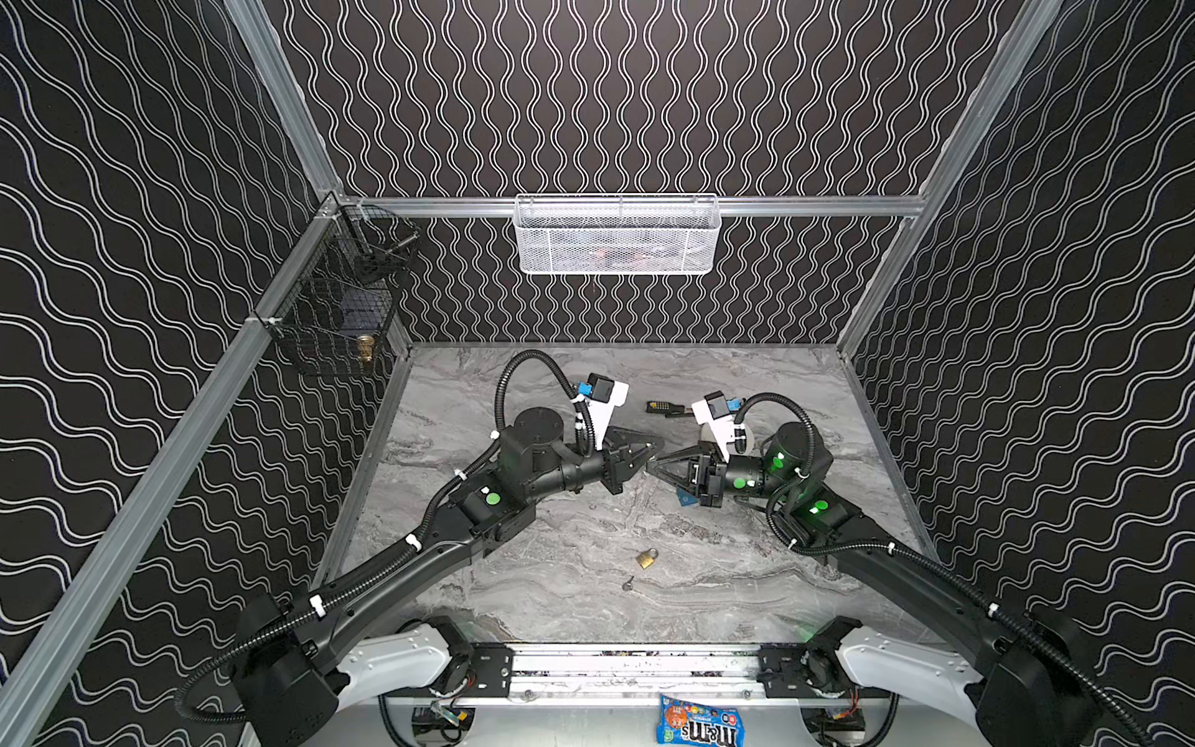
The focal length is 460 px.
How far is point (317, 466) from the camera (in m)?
0.917
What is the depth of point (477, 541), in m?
0.496
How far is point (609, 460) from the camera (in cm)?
57.1
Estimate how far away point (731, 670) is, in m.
0.769
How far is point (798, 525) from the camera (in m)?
0.583
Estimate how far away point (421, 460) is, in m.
1.010
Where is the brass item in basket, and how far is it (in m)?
(366, 342), 0.820 m
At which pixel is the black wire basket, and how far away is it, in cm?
(335, 306), 94.3 cm
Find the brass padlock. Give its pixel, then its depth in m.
(646, 559), 0.865 m
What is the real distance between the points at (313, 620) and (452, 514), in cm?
15.2
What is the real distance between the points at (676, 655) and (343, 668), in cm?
52.3
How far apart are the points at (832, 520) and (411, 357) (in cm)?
105.9
